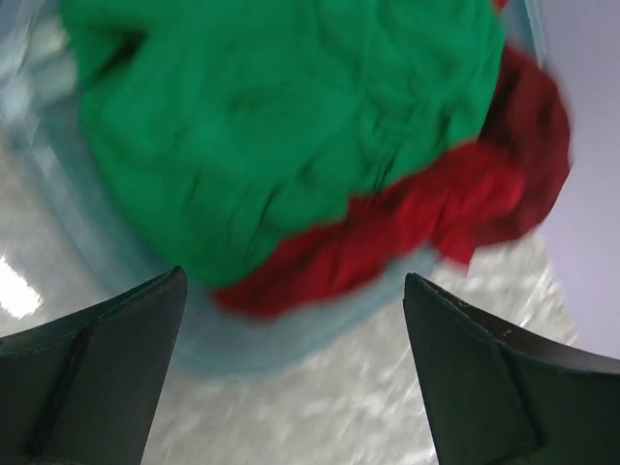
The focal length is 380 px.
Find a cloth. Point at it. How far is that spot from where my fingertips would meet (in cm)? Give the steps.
Where the fingertips would meet: pixel (293, 280), depth ≈ 14.9 cm
Cloth: pixel (244, 116), depth ≈ 22.5 cm
Ahead = object depth - fingertip depth = 22.5 - 14.9 = 7.6 cm
Right of the fingertips ≈ -3.2 cm
Down from the fingertips ≈ -8.8 cm
Distance = √(ahead² + right² + down²) = √(7.6² + (-3.2)² + (-8.8)²) = 12.1 cm
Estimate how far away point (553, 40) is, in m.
0.323
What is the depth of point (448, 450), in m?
0.102
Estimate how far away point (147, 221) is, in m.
0.242
